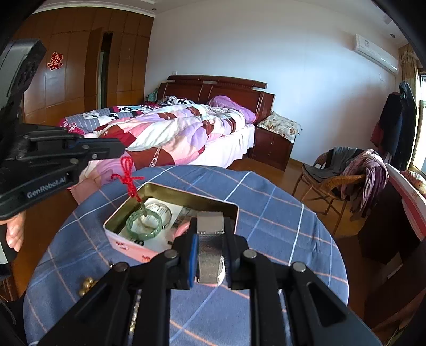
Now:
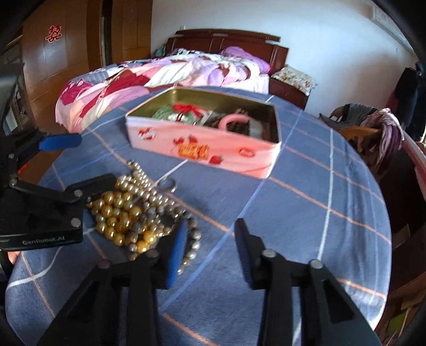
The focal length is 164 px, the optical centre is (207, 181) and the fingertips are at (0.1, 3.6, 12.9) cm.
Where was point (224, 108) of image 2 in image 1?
[193, 204]
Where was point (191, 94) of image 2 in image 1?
[163, 188]
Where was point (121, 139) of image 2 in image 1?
[103, 236]
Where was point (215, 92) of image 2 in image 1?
[183, 191]
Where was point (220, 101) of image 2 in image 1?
[188, 198]
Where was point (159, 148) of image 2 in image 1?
[133, 256]
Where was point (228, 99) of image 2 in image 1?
[195, 198]
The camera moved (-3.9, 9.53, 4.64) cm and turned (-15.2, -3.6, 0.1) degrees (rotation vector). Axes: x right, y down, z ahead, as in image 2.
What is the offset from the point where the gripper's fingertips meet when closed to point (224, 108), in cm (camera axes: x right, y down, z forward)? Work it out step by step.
Same point in image 1: (193, 204)
Lens distortion: too large to triangulate
Estimated depth ~ 28.1 cm
Right of the camera ~ 3.1 cm
Down from the camera ~ -13.6 cm
Offset = (right, down, depth) - fingertips = (3.1, -13.6, 28.1) - (0.1, 3.6, 12.9) = (3.0, -17.2, 15.2) cm
Between the fingers? no
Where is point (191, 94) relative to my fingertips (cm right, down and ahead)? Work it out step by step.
Same point in image 1: (163, 188)
Lens distortion: too large to triangulate
Estimated depth ~ 27.6 cm
Right of the camera ~ -3.1 cm
Down from the camera ~ -16.4 cm
Offset = (right, down, depth) - fingertips = (-3.1, -16.4, 27.6) - (0.1, 3.6, 12.9) = (-3.2, -20.0, 14.7) cm
Between the fingers? no
